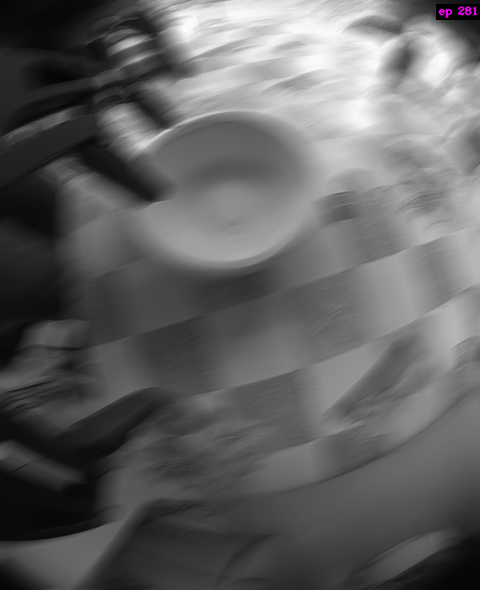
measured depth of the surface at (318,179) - 118 millimetres.
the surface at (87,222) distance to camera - 199 millimetres.
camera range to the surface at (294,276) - 167 millimetres.
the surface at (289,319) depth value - 165 millimetres.
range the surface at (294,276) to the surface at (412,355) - 128 millimetres.
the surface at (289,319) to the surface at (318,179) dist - 101 millimetres.
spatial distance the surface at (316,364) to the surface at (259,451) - 85 millimetres.
